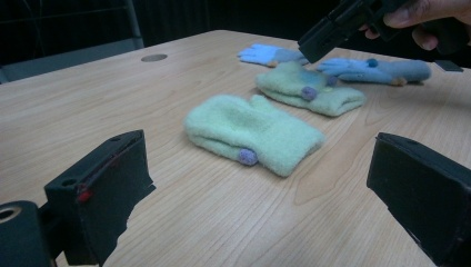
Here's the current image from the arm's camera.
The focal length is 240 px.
- A robot must accept the correct claim about distance to the camera. Which does it accept: the green mitten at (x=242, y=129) is nearer or the blue knitted glove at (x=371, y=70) is nearer?
= the green mitten is nearer
- Would the blue knitted glove need a longer hook than the green mitten to pull it in to the camera?
= yes
- If the blue knitted glove were moved slightly leftward in the frame, would it get farther from the green mitten in the image?
= no
- Reading the picture downward from its upper edge, which comes last, the green mitten or the blue knitted glove?
= the green mitten
- In a left-right mirrored copy of the photo, which side of the green mitten is the blue knitted glove on, right or left?
= left
